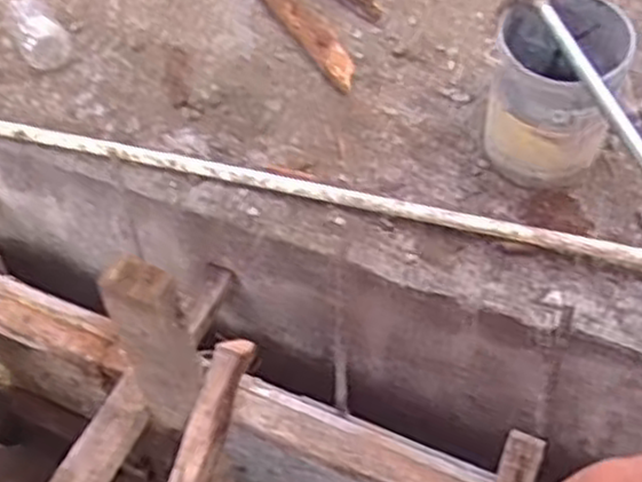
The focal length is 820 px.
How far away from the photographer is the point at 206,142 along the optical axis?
1.206 meters

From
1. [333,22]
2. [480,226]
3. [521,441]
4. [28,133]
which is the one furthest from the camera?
[333,22]

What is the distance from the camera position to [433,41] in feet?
4.382

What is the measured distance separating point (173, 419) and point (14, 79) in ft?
2.030

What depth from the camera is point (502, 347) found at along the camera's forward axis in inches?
41.12

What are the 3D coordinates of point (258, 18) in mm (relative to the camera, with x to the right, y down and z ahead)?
(-105, -371, 1362)

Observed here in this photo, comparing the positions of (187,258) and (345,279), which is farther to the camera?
(187,258)

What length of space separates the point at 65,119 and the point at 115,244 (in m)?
0.202

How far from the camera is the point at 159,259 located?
122.2 cm

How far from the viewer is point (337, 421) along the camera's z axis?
107.2 cm

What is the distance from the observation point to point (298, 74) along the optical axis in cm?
129.2

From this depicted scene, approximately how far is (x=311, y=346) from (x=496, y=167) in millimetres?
374

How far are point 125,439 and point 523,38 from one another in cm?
74.4

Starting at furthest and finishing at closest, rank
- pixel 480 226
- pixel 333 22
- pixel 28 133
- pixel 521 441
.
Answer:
1. pixel 333 22
2. pixel 28 133
3. pixel 480 226
4. pixel 521 441

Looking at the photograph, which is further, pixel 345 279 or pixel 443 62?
pixel 443 62

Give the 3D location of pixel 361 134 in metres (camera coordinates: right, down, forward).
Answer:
(0.060, -0.158, 1.213)

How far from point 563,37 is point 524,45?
0.161m

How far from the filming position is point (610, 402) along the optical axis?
104.5cm

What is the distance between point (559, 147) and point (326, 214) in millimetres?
321

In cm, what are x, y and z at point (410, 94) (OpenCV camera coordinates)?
(13.9, -22.8, 126.3)

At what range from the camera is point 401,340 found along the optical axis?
1.117 m

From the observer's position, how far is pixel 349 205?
1.116 meters

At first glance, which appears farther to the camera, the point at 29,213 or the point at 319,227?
the point at 29,213
